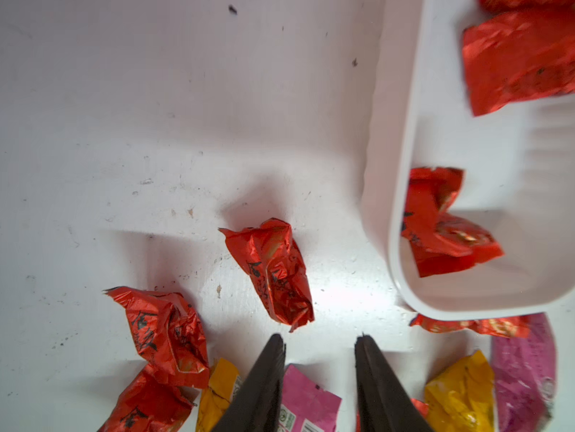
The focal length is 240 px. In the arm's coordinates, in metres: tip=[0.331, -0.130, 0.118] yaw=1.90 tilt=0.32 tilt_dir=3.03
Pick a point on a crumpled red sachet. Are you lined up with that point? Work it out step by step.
Crumpled red sachet: at (271, 273)
Going straight down, the gripper lands at: (301, 262)
Offset right in the image ~ -0.021 m
Offset up in the image ~ 0.001 m
Image right, in the arm's axes = (cos(yaw), sin(yaw)) = (cos(1.90), sin(1.90)) = (-0.323, 0.946)
Image up, in the arm's axes = (-sin(yaw), cos(yaw)) = (-0.946, -0.323)
Move = offset right * image right + offset up * image up = -0.021 * (-0.323, 0.946) + 0.001 * (-0.946, -0.323) = (0.006, -0.020) m
Goal = tip + move = (0.331, -0.130) + (0.006, -0.020) = (0.337, -0.150) m
Distance to move = sqrt(0.006**2 + (-0.020)**2) = 0.021 m
Lined up (within 0.02 m)? 0.021 >= 0.02, so no
